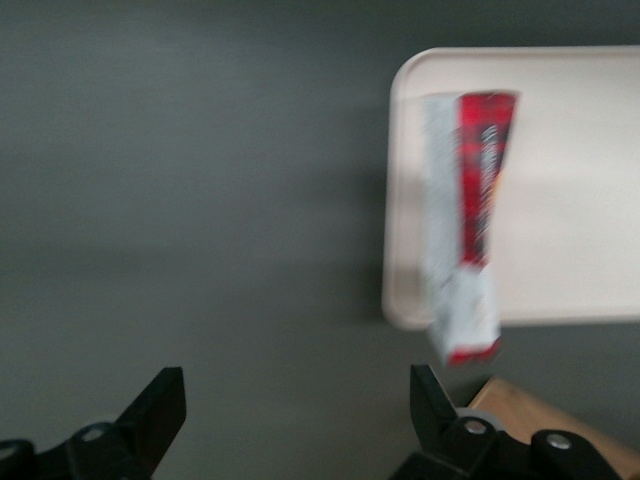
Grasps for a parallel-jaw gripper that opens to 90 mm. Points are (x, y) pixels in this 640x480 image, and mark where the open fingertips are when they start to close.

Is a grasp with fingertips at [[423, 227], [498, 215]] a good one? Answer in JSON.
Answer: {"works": true}

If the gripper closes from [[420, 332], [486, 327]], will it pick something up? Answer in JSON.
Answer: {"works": false, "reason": "off_balance"}

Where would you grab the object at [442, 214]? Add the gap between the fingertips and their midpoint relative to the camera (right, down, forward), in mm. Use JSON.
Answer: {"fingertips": [[421, 231], [501, 230]], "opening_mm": 62, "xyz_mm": [106, -11, 296]}

